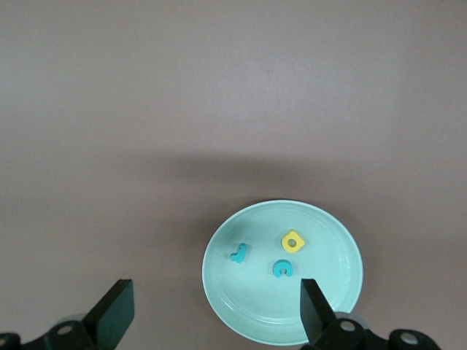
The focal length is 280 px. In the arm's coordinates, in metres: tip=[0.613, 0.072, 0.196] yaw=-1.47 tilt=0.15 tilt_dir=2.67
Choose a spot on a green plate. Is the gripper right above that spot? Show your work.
Green plate: pixel (257, 302)
Spot straight below the gripper: (240, 194)
Offset right in the picture ≈ 0.021 m
Offset up in the picture ≈ -0.149 m
Picture right, in the arm's axes = (cos(yaw), sin(yaw)) = (cos(-1.47), sin(-1.47)) = (0.101, -0.995)
Picture up, in the arm's axes = (-sin(yaw), cos(yaw)) = (0.995, 0.101)
Move = offset right × picture right + offset up × picture up = 0.021 × (0.101, -0.995) + (-0.149) × (0.995, 0.101) = (-0.146, -0.036) m
New position = tip + move = (0.613, 0.072) + (-0.146, -0.036) = (0.467, 0.036) m
Length of the move = √((-0.146)² + (-0.036)²) = 0.150 m
Lined up (within 0.02 m)? 0.150 ≥ 0.02, so no
